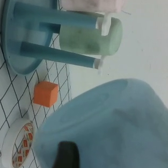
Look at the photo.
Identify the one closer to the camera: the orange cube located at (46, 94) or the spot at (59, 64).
orange cube located at (46, 94)
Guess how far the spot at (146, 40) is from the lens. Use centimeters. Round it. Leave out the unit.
68
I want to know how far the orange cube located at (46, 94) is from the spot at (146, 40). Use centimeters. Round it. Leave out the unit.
23
